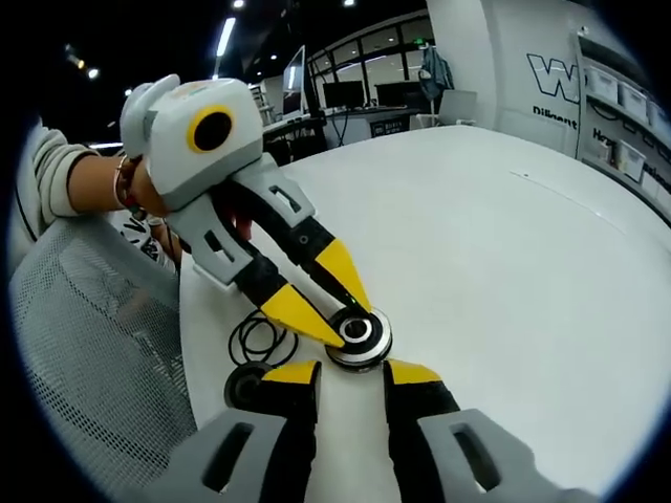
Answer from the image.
Question: From the camera's point of view, is the surface at <423, 140> or the surface at <452, 178> farther away?
Answer: That's the surface at <423, 140>.

Question: Could you tell me how far apart the surface at <490, 167> and the surface at <304, 244> really are? A rough figure will do.
Answer: That's roughly 43 centimeters.

Question: What depth would a depth sensor at the camera report for the surface at <321, 326>? A rough figure will do.
Answer: Its depth is about 11 centimeters.

Question: What is the depth value of the surface at <209, 109>? A rough figure will do.
Answer: It's about 7 centimeters away.

Question: How far is the surface at <433, 190> from me, looking through this camera? A rough figure will do.
Answer: About 29 centimeters.

Question: Figure out whether the surface at <304, 244> or the surface at <490, 167> is nearer the camera.
Answer: Going with the surface at <304, 244>.

